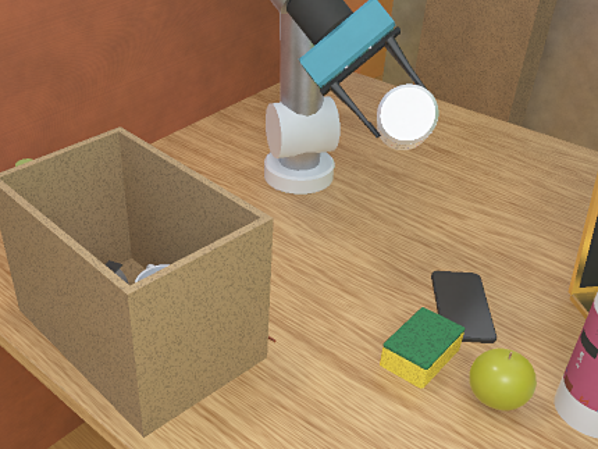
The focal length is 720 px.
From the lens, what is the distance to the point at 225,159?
135.9cm

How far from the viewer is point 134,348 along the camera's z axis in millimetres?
733

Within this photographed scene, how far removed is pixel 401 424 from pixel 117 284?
384mm

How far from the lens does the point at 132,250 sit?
3.535ft

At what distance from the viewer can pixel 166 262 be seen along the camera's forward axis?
1014 mm

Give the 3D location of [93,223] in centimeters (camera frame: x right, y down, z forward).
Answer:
(-29.1, -0.3, 100.2)

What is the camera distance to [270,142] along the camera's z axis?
4.171ft

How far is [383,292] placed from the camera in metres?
1.064

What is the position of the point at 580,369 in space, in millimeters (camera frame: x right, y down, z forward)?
(310, 162, 849)

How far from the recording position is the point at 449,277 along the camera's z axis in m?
1.089

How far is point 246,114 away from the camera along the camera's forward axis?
4.967 feet
